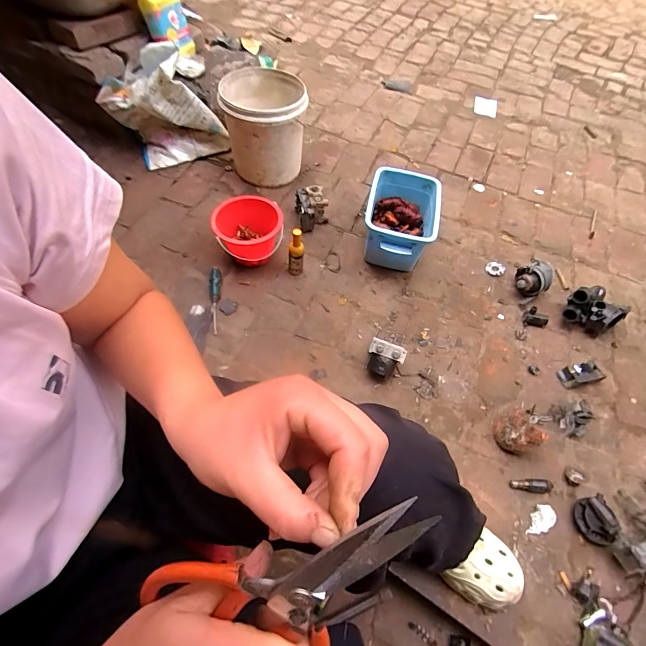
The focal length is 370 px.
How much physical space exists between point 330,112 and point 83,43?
33.89 inches

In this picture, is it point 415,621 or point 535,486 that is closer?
point 415,621

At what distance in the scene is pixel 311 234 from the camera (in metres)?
1.147

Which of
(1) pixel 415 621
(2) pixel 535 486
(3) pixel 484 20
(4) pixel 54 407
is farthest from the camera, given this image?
(3) pixel 484 20

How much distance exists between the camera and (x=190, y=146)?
1288 mm

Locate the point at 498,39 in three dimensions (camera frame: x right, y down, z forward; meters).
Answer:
(0.944, -1.519, 1.966)

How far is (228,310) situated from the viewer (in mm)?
988

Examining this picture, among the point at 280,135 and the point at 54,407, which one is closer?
the point at 54,407

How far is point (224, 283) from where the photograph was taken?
3.386 feet

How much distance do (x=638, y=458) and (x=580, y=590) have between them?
1.110 ft

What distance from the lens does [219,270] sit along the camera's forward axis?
1.028 m

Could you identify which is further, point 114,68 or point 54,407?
point 114,68

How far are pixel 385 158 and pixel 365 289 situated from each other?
2.104 feet

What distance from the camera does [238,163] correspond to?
1239 mm

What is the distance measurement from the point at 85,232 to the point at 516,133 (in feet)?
5.822

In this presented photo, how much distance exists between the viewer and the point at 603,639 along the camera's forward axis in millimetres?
598

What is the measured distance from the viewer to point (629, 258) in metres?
1.131

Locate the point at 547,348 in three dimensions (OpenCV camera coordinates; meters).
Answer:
(0.593, 0.069, 0.955)

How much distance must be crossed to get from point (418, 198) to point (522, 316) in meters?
0.457

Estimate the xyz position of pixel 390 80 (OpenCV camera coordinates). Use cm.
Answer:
(32.4, -115.5, 175.5)

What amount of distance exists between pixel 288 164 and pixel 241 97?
0.245 metres

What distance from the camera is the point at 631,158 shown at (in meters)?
1.411

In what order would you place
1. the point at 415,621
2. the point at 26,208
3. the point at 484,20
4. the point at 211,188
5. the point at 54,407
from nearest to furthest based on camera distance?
1. the point at 26,208
2. the point at 54,407
3. the point at 415,621
4. the point at 211,188
5. the point at 484,20
